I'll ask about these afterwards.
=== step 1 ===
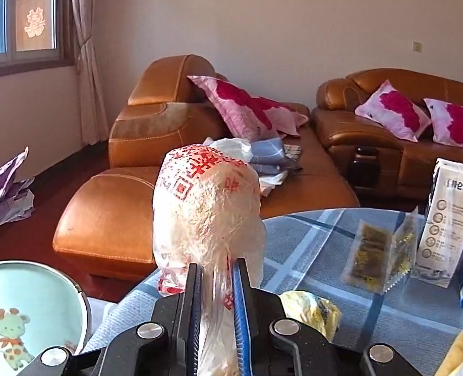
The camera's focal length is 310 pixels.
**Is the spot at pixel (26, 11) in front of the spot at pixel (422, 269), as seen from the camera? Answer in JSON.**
{"estimate": false}

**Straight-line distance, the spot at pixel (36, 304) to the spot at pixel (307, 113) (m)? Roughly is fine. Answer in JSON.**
{"estimate_m": 2.2}

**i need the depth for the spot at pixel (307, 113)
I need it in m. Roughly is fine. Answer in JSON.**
{"estimate_m": 2.3}

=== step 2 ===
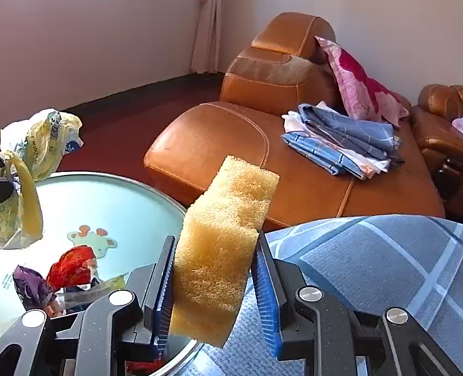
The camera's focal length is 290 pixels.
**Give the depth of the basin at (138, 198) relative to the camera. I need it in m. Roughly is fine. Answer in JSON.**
{"estimate_m": 0.3}

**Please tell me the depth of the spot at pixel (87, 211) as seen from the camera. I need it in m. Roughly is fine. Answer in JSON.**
{"estimate_m": 0.3}

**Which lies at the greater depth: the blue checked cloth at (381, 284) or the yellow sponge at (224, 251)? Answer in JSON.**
{"estimate": "blue checked cloth"}

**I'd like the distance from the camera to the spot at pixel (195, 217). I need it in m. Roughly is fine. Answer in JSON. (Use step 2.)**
{"estimate_m": 0.1}

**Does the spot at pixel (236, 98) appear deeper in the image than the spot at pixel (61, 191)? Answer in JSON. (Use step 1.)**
{"estimate": false}

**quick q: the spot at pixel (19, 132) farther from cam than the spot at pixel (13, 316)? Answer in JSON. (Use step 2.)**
{"estimate": false}

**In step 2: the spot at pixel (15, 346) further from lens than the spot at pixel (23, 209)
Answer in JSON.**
{"estimate": false}

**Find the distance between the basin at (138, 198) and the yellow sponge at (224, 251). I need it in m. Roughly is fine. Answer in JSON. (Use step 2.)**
{"estimate_m": 0.2}

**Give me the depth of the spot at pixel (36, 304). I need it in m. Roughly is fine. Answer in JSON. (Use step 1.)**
{"estimate_m": 0.3}

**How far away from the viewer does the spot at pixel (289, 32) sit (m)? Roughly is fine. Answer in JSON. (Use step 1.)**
{"estimate_m": 2.3}

